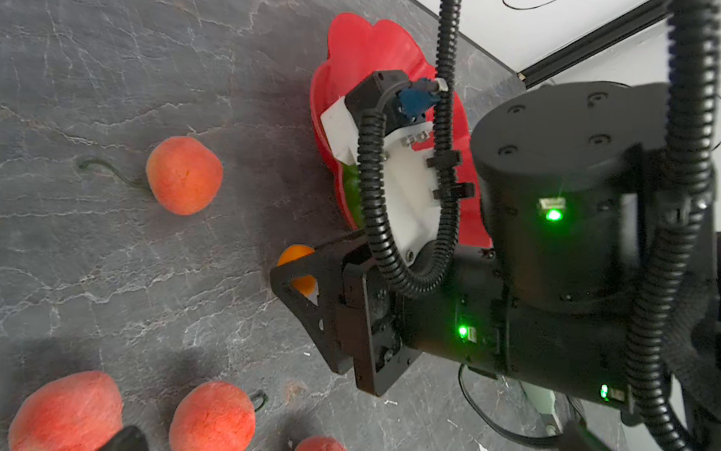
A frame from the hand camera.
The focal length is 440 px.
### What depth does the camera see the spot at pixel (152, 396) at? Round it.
about 9 inches

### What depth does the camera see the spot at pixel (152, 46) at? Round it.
about 11 inches

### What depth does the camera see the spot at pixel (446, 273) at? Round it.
about 8 inches

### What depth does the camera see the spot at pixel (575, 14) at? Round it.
about 30 inches

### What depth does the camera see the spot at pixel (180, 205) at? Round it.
about 10 inches

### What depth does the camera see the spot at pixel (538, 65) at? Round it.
about 34 inches

